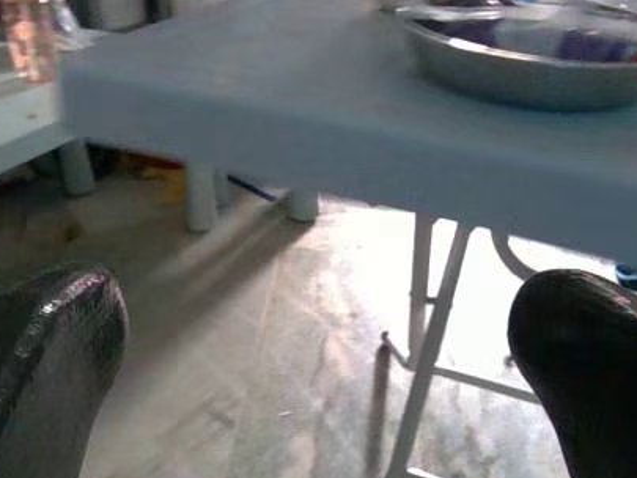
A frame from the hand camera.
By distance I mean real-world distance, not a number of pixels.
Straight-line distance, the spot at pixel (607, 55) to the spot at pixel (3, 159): 876 mm.
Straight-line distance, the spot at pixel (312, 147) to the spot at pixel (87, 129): 143 mm.
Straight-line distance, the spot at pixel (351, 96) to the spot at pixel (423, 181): 70 mm.
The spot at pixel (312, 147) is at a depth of 326 mm.
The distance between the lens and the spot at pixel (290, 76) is 374 mm.
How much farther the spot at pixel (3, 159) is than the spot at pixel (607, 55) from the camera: 608 mm.
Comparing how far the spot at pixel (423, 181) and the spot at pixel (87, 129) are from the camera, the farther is the spot at pixel (87, 129).
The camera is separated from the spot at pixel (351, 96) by 349 mm.
